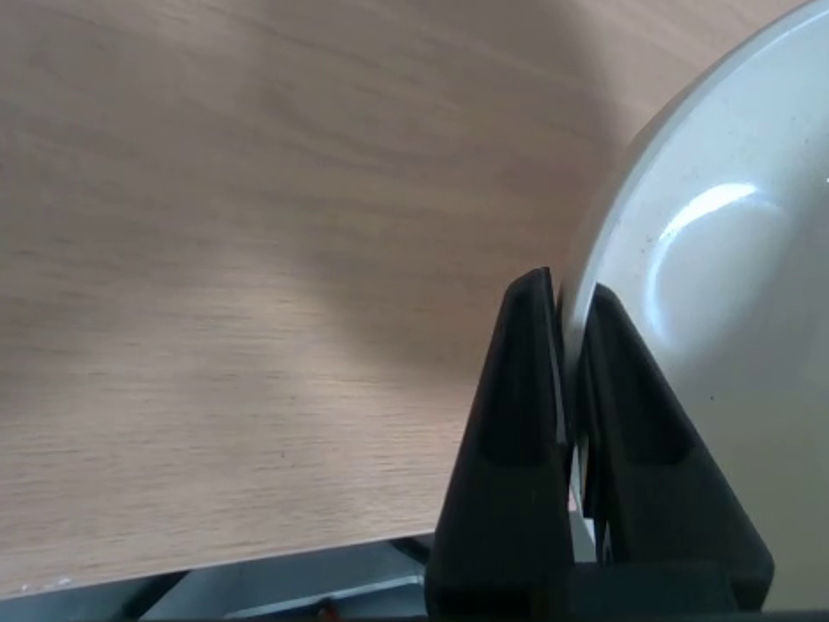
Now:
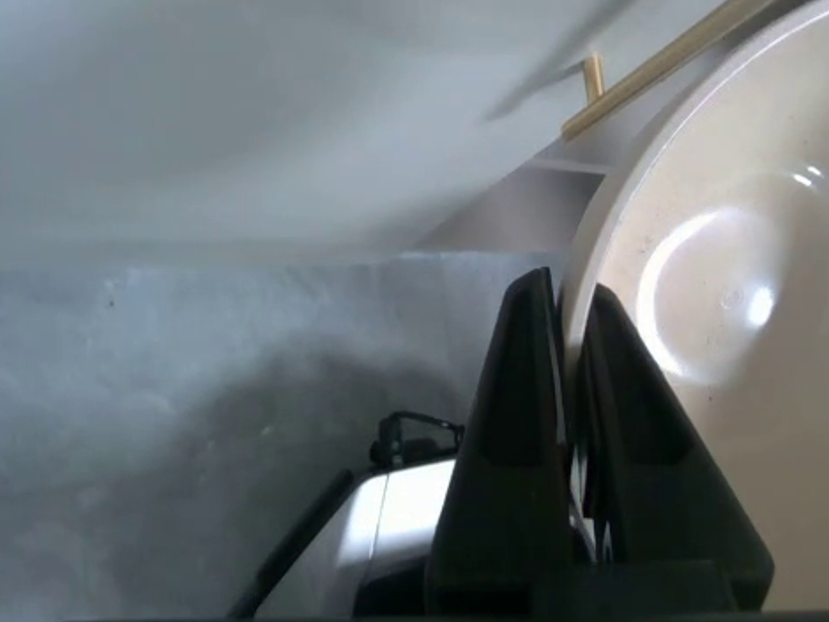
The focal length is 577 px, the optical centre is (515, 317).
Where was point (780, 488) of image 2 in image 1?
out of view
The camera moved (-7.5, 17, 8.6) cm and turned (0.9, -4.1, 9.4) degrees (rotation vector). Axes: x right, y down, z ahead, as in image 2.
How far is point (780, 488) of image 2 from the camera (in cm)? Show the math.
Match in image 1: out of view, so can't triangulate
Depth: about 16.2 cm
